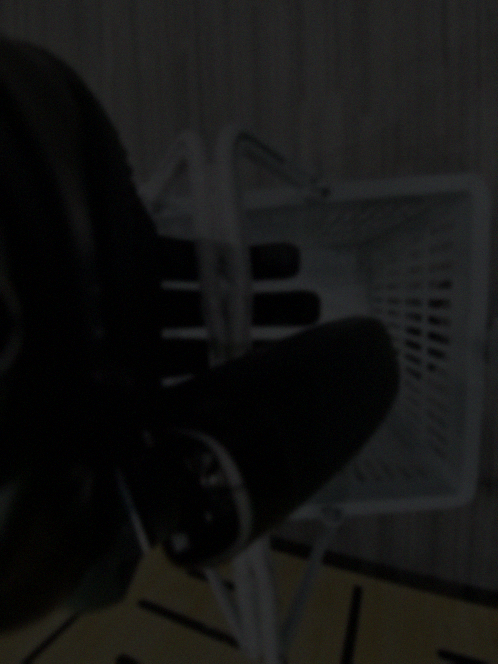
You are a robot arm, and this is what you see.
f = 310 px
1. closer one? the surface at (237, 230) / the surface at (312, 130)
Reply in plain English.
Between the surface at (312, 130) and the surface at (237, 230), the nearer to the camera turns out to be the surface at (237, 230).
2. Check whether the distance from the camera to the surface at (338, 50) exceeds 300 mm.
Yes.
